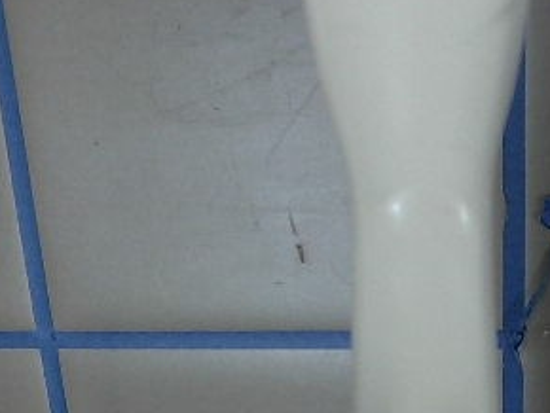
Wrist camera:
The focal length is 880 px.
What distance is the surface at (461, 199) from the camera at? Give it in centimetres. 13.8
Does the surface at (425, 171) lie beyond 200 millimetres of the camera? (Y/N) N.
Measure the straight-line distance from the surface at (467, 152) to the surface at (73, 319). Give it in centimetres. 35.8
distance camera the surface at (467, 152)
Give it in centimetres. 13.8
